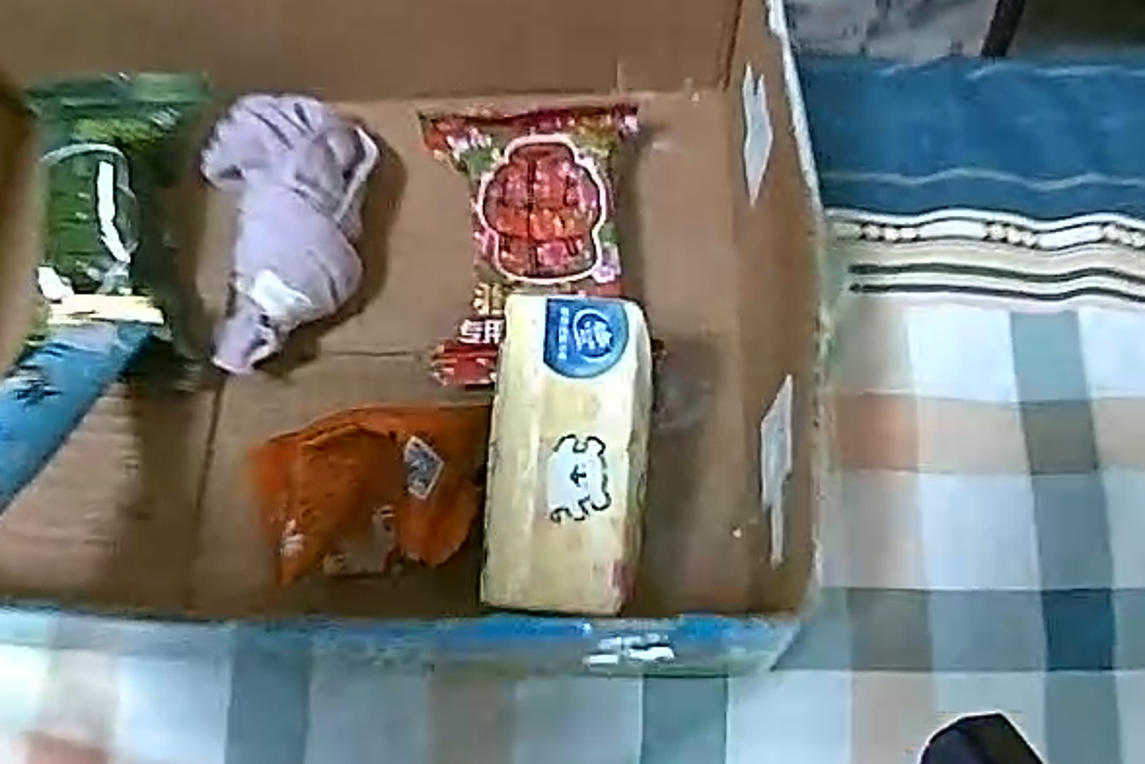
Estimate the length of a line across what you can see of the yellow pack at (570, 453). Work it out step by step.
Actual span ≈ 4.6 cm
Edges: (491, 449), (646, 458)
Span in pixels = √((646 − 491)² + (458 − 449)²) = 155 px
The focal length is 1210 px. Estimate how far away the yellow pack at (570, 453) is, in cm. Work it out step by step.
Depth = focal length × actual span ÷ span in pixels = 1210 × 4.6 ÷ 155 = 35.9 cm
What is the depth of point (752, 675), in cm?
39.0
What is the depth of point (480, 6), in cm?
45.0
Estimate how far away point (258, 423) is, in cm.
45.5
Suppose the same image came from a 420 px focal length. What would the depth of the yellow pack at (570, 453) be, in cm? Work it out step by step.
Depth = focal length × actual span ÷ span in pixels = 420 × 4.6 ÷ 155 = 12.5 cm
